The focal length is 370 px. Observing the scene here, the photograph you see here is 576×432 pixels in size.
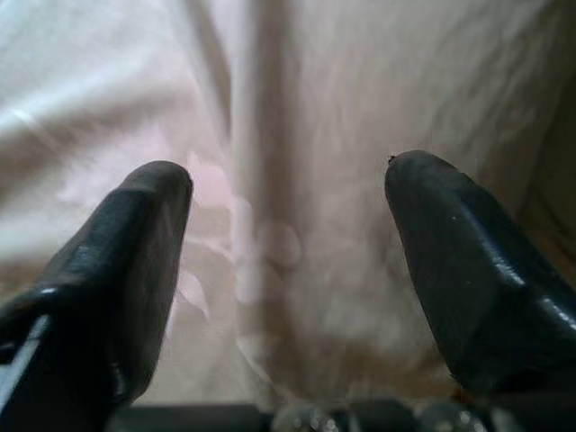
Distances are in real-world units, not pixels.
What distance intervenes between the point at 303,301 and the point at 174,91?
108 mm

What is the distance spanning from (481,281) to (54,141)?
0.184m

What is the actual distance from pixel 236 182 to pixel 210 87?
0.156ft

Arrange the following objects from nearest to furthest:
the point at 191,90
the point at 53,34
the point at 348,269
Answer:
the point at 348,269
the point at 191,90
the point at 53,34

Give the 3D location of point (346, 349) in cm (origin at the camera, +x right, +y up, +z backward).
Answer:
(2.1, -4.6, -11.9)

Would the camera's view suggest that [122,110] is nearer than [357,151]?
No

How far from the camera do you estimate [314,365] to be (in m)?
0.118

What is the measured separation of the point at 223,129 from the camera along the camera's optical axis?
0.149 meters

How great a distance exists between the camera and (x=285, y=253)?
0.124 metres

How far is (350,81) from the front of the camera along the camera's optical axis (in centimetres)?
13.4

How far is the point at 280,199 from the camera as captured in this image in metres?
0.125

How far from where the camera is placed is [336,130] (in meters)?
0.130

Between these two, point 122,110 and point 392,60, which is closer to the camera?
point 392,60

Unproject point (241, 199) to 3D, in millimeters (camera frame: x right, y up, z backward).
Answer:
(-15, 4, -128)

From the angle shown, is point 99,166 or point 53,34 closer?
point 99,166

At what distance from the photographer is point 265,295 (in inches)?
4.76

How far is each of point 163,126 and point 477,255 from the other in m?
0.140

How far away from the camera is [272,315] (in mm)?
120

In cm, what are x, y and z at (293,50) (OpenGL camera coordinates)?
(0.4, 6.3, -14.3)

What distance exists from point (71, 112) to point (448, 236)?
6.93 inches

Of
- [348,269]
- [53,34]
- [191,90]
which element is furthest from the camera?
[53,34]

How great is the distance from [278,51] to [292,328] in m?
0.105

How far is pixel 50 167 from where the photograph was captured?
16.7 cm
